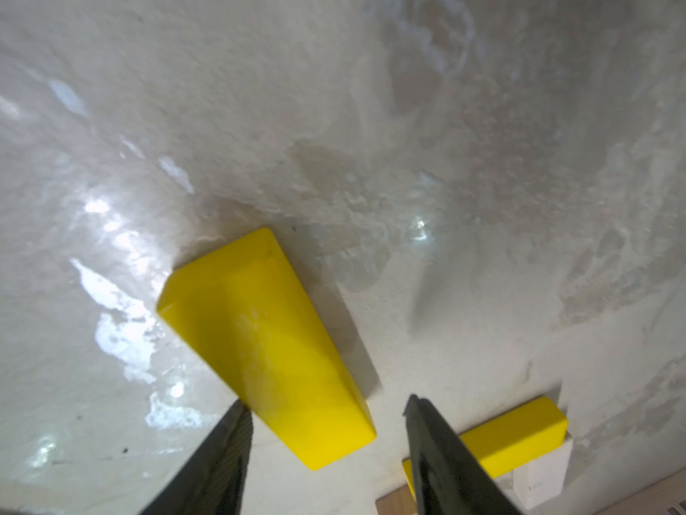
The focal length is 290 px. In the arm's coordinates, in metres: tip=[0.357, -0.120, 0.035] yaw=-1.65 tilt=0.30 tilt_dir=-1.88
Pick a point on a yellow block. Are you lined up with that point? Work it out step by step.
Yellow block: at (235, 303)
Spot straight below the gripper: (338, 414)
Error right in the picture ≈ -0.025 m
Error up in the picture ≈ 0.047 m
Picture right, in the arm's axes = (cos(yaw), sin(yaw)) = (cos(-1.65), sin(-1.65)) = (-0.079, -0.997)
Picture up, in the arm's axes = (-sin(yaw), cos(yaw)) = (0.997, -0.079)
Move = error right * picture right + error up * picture up = -0.025 * (-0.079, -0.997) + 0.047 * (0.997, -0.079) = (0.049, 0.021) m
Target = tip + move = (0.357, -0.120) + (0.049, 0.021) = (0.406, -0.099) m
Distance to move = sqrt(0.049^2 + 0.021^2) = 0.053 m
Lined up (within 0.02 m)? 0.053 >= 0.02, so no
